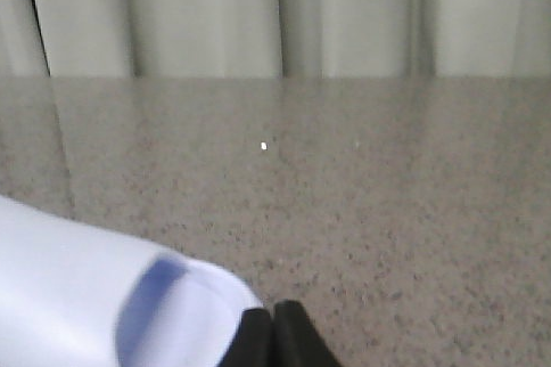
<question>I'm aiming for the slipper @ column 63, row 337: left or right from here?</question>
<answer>Left.</answer>
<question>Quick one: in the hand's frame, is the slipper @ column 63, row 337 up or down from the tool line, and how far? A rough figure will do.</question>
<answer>Down by 3 centimeters.</answer>
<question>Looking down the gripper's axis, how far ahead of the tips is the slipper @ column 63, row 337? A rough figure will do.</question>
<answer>5 centimeters.</answer>
